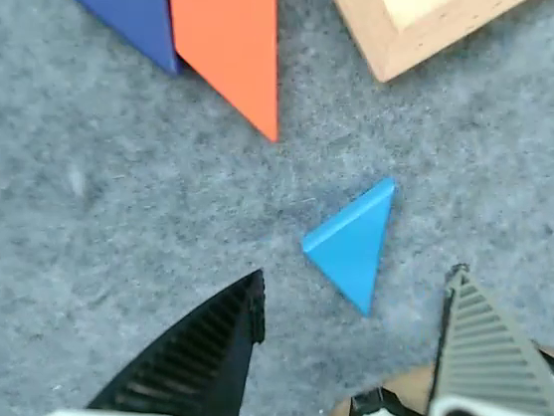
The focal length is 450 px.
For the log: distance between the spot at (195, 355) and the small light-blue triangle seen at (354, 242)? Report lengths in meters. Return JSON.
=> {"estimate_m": 0.065}
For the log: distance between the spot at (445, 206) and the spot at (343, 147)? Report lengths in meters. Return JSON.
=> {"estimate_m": 0.038}
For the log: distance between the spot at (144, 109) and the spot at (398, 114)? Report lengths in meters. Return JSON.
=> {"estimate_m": 0.074}
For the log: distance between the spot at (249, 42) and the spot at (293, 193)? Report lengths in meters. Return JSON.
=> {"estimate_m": 0.047}
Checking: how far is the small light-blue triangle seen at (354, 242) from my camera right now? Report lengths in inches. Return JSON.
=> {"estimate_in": 5.5}
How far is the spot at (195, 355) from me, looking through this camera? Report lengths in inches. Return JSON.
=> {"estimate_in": 3.7}
